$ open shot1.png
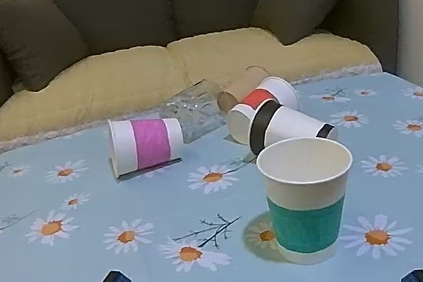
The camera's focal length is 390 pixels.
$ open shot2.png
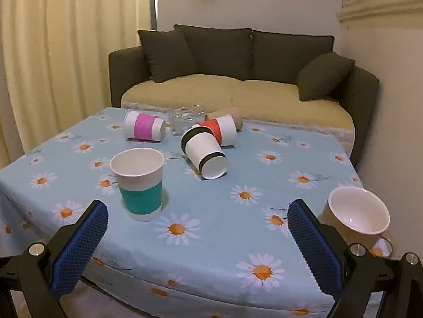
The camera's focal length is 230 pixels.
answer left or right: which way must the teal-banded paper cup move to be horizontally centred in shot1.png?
left

